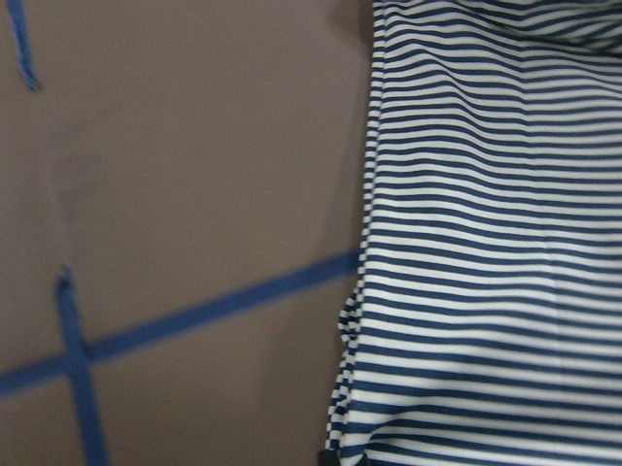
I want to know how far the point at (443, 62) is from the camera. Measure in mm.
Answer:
244
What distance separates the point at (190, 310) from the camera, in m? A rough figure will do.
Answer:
0.21
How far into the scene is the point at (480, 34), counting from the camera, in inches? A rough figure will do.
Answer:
10
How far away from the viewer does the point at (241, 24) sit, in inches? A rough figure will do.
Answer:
10
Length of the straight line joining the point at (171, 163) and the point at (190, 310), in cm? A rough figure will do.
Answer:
8
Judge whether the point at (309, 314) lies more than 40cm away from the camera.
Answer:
no
